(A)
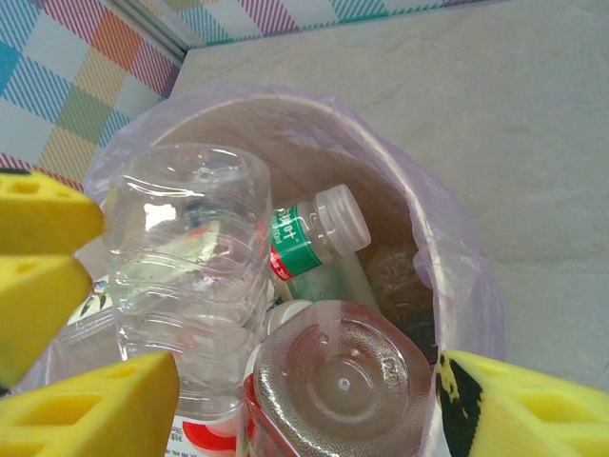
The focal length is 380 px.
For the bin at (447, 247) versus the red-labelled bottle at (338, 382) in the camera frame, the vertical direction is up.
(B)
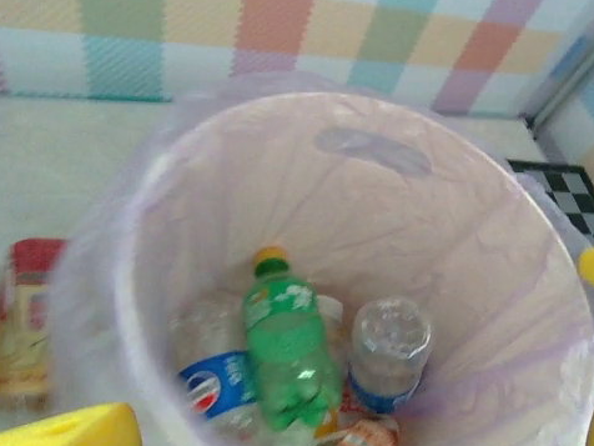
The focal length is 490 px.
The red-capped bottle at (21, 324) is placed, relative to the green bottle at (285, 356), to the left in this shot.
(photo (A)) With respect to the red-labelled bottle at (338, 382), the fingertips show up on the left side of the frame.
